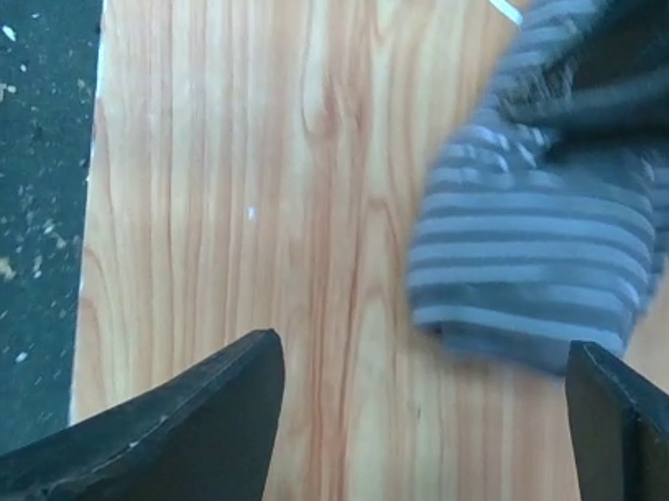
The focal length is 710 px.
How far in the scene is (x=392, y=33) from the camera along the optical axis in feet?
0.67

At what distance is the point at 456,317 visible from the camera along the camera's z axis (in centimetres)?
17.1

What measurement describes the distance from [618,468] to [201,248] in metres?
0.12

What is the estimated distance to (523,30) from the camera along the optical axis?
20.4cm

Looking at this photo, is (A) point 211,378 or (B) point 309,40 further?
(B) point 309,40

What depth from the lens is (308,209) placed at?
19.6cm

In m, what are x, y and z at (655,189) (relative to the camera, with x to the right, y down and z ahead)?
(0.086, -0.017, 0.179)

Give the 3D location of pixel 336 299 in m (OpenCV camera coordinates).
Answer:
(0.001, 0.014, 0.195)

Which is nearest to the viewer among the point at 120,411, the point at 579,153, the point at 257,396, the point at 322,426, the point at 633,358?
the point at 120,411

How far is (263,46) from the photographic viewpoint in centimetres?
19.6

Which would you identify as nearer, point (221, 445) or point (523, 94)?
point (221, 445)

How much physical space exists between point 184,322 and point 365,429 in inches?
2.20

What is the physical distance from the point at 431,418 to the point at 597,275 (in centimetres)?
6.4

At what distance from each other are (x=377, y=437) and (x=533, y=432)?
0.05m

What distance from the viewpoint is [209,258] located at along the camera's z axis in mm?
190

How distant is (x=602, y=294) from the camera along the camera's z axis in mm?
166

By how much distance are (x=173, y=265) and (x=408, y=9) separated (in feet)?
0.32

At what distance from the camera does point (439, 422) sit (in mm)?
199

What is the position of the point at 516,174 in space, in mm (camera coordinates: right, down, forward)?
(46, -19, 172)

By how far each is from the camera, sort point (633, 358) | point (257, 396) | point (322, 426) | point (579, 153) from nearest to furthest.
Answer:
1. point (257, 396)
2. point (579, 153)
3. point (322, 426)
4. point (633, 358)

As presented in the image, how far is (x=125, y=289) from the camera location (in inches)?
7.28

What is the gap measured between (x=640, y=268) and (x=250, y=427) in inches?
4.13

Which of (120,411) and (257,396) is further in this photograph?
(257,396)
